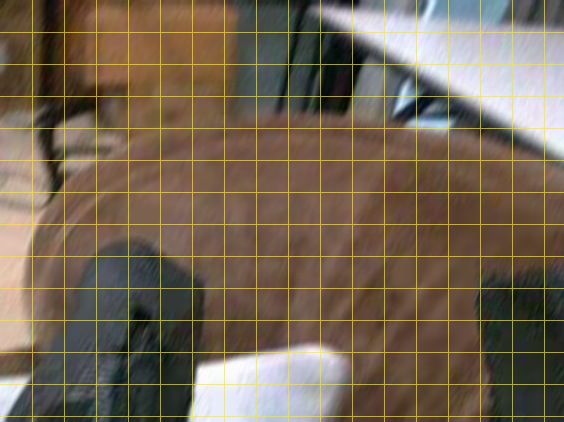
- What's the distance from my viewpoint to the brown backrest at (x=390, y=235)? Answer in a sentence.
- As far as I can tell, the brown backrest at (x=390, y=235) is 24.0 in from the camera.
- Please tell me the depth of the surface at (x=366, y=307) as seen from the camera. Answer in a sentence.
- The surface at (x=366, y=307) is at a depth of 23.8 in.
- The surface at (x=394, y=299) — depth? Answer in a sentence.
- The picture puts the surface at (x=394, y=299) at a depth of 23.2 in.
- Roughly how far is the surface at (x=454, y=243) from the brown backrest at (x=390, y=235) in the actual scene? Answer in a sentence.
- From the surface at (x=454, y=243) to the brown backrest at (x=390, y=235) it is 2.4 in.
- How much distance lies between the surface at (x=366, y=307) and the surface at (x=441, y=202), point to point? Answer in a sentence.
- The Euclidean distance from the surface at (x=366, y=307) to the surface at (x=441, y=202) measures 4.6 in.
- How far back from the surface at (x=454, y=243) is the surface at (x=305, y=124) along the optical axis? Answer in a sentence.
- The front-to-back separation from the surface at (x=454, y=243) back to the surface at (x=305, y=124) is 4.8 in.
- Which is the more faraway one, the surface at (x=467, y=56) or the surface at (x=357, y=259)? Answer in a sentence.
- Of the surface at (x=467, y=56) and the surface at (x=357, y=259), the one sitting further away is the surface at (x=467, y=56).
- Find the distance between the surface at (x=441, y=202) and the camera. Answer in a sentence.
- Measured from the camera, the surface at (x=441, y=202) is 23.6 in away.
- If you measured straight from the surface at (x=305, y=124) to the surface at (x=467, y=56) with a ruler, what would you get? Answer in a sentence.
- The direct distance between the surface at (x=305, y=124) and the surface at (x=467, y=56) works out to 14.3 in.
